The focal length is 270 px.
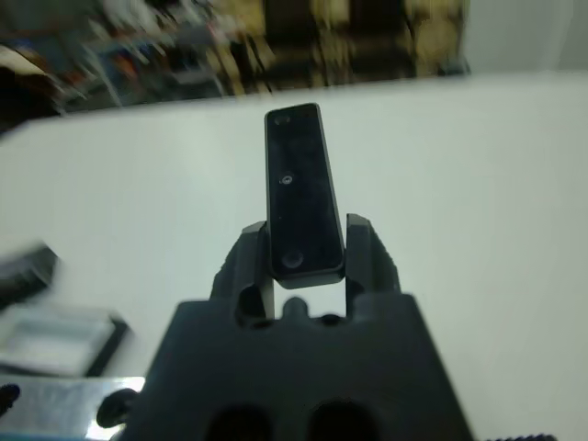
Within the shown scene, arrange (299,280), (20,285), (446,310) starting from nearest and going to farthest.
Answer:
(299,280)
(446,310)
(20,285)

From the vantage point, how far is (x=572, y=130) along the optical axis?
0.442 meters

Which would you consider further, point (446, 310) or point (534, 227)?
point (534, 227)

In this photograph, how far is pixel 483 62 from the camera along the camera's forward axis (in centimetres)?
209.5

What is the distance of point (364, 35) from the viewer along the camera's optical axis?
2.008 m

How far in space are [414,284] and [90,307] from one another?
0.317m

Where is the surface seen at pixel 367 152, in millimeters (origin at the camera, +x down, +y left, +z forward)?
(-144, -109, 468)

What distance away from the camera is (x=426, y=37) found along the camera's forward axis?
205.2 centimetres

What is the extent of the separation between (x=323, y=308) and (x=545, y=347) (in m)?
0.164

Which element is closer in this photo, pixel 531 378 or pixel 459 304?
pixel 531 378

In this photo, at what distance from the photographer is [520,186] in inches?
13.40

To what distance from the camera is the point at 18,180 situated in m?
0.582

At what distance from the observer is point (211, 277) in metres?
0.285

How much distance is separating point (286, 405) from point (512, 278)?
0.890 feet

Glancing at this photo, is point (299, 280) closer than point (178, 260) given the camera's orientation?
Yes

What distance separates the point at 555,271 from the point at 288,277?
26.9cm

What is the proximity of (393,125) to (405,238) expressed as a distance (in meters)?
0.348

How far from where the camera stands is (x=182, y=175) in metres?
0.488

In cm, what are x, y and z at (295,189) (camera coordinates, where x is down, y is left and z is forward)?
(-2.0, 0.3, 11.8)

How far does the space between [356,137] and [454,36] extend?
228.2 cm

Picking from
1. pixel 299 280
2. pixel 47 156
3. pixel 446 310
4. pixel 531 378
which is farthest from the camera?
pixel 47 156

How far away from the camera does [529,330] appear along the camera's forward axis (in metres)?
0.203

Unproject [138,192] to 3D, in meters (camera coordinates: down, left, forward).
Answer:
(-0.073, 0.277, 0.457)
